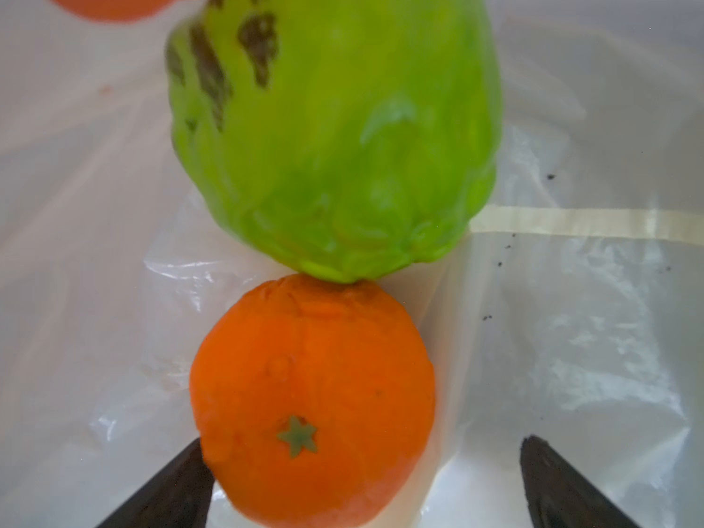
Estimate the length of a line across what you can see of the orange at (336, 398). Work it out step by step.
True size ≈ 6.4 cm
Edges: (196, 422), (434, 382)
Size in pixels = √((434 − 196)² + (422 − 382)²) = 241 px
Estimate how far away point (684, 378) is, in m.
0.104
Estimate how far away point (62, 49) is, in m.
0.161
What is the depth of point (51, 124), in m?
0.167
